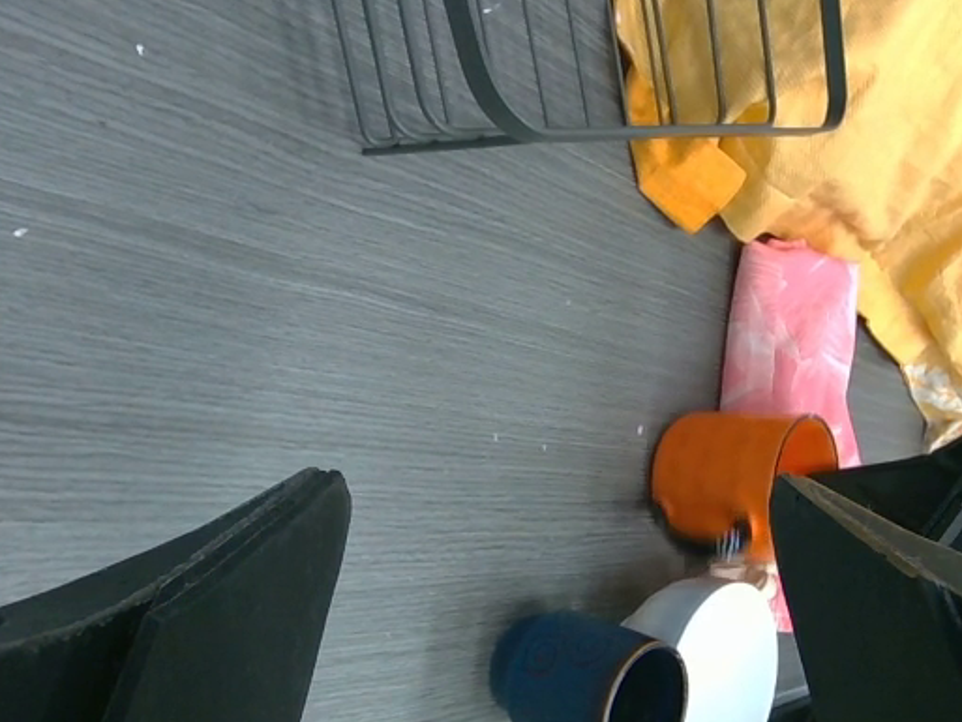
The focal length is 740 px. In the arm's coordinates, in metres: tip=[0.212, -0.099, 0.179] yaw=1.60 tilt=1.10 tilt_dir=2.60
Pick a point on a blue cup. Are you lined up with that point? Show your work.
Blue cup: at (595, 692)
Spot straight below the gripper: (221, 434)
Offset right in the picture ≈ 0.128 m
Offset up in the picture ≈ -0.115 m
Picture right, in the arm's axes = (cos(yaw), sin(yaw)) = (cos(1.60), sin(1.60)) = (-0.029, 1.000)
Picture up, in the arm's axes = (-sin(yaw), cos(yaw)) = (-1.000, -0.029)
Move = offset right × picture right + offset up × picture up = 0.128 × (-0.029, 1.000) + (-0.115) × (-1.000, -0.029) = (0.111, 0.131) m
Target = tip + move = (0.212, -0.099) + (0.111, 0.131) = (0.323, 0.032) m
Length of the move = √(0.111² + 0.131²) = 0.172 m
Lined up (within 0.02 m)? 0.172 ≥ 0.02, so no
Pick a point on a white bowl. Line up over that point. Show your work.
White bowl: at (715, 621)
Spot straight below the gripper: (221, 434)
Offset right in the picture ≈ 0.236 m
Offset up in the picture ≈ -0.113 m
Picture right, in the arm's axes = (cos(yaw), sin(yaw)) = (cos(1.60), sin(1.60)) = (-0.029, 1.000)
Picture up, in the arm's axes = (-sin(yaw), cos(yaw)) = (-1.000, -0.029)
Move = offset right × picture right + offset up × picture up = 0.236 × (-0.029, 1.000) + (-0.113) × (-1.000, -0.029) = (0.106, 0.239) m
Target = tip + move = (0.212, -0.099) + (0.106, 0.239) = (0.318, 0.140) m
Length of the move = √(0.106² + 0.239²) = 0.261 m
Lined up before the move (within 0.02 m)? 0.261 ≥ 0.02, so no
